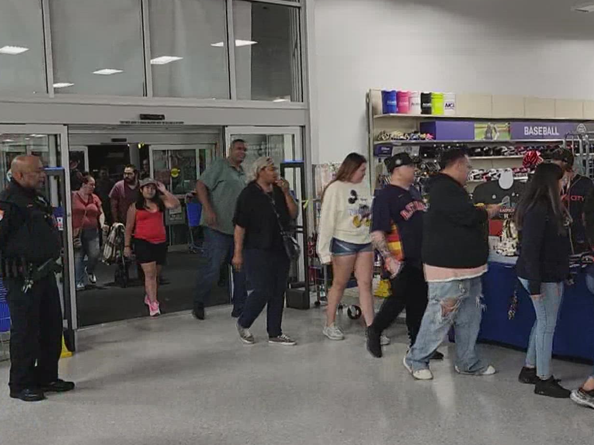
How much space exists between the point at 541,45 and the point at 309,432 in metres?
9.53

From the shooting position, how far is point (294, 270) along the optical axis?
8.45 metres

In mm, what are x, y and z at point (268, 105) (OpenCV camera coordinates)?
(-297, -1211, 8197)

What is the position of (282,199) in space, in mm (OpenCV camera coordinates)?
(-112, -179, 6297)

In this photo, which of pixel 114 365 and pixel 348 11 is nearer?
pixel 114 365

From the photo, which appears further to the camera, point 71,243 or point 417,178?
point 417,178

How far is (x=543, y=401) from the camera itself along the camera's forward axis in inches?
174

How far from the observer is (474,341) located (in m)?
4.98

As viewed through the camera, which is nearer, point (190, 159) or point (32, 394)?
point (32, 394)

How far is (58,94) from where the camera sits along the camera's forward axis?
698 cm

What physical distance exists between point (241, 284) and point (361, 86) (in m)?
3.74

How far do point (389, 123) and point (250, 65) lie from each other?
248 centimetres

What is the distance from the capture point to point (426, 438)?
12.9 feet

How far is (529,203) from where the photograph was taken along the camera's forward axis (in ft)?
14.2

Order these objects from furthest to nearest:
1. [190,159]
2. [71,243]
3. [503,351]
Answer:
[190,159] → [71,243] → [503,351]

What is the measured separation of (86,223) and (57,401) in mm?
3723

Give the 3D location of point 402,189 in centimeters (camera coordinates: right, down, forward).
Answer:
(70, -22, 528)

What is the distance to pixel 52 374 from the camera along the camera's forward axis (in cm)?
510

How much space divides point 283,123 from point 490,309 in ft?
11.4

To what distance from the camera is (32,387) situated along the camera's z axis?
4940 mm

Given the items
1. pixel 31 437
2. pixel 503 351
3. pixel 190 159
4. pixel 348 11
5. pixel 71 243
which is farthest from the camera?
pixel 348 11

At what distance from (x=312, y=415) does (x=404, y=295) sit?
1.30 meters

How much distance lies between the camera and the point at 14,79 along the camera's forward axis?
6.81 m
